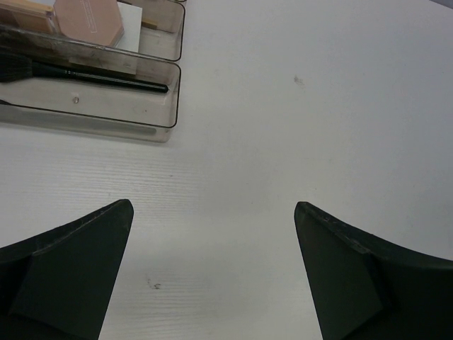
In the pointing direction, the distance still to close between the jaws and the black brush is 20.0 cm.
I need to move sideways to line up with the organizer near <71, 105>, and the move is 17.3 cm left.
In the left-right direction, the black brush is displaced from the claw by 22.4 cm left.
